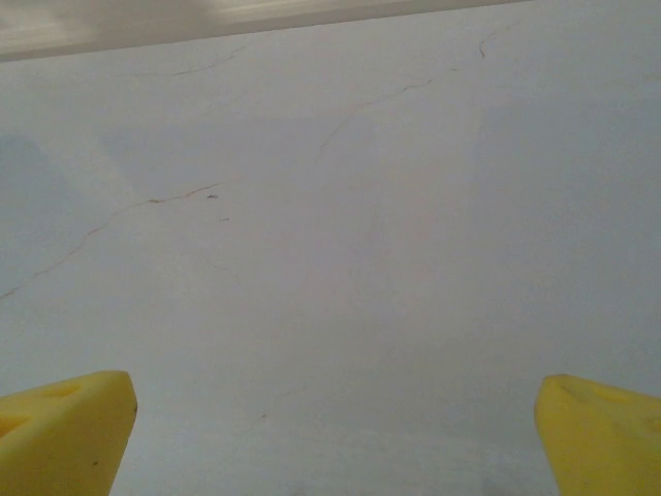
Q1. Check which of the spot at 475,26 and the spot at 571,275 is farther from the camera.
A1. The spot at 475,26.

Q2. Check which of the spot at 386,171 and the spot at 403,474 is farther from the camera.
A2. The spot at 386,171.

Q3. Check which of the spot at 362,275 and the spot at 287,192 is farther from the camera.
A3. The spot at 287,192.

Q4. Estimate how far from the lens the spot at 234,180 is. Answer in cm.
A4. About 25.7 centimetres.

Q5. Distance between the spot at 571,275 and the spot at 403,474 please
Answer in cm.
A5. About 10.9 centimetres.

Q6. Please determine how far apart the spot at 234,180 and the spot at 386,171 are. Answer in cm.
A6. About 9.6 centimetres.

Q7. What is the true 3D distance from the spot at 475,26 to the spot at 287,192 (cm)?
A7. About 21.5 centimetres.

